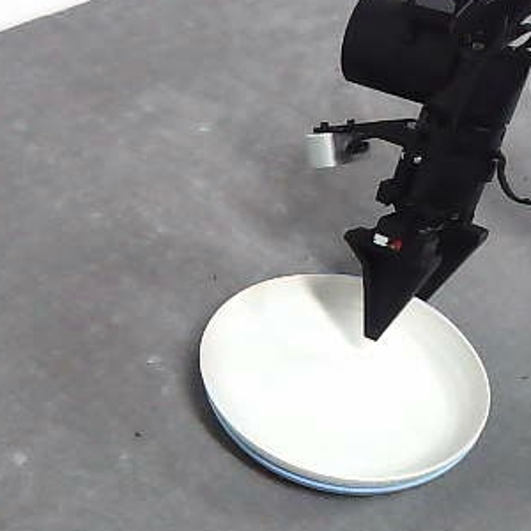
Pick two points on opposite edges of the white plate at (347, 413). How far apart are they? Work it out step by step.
Actual span ≈ 19.9 cm
Edges: (203, 334), (478, 434)
Span in pixels = √((478 - 203)² + (434 - 334)²) = 293 px
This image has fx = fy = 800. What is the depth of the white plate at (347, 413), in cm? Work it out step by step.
Depth = focal length × actual span / span in pixels = 800 × 19.9 / 293 = 54.3 cm
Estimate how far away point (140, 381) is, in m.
0.579
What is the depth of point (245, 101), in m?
0.821
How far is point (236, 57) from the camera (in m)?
0.875
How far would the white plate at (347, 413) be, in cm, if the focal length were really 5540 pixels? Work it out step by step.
Depth = focal length × actual span / span in pixels = 5540 × 19.9 / 293 = 376.3 cm
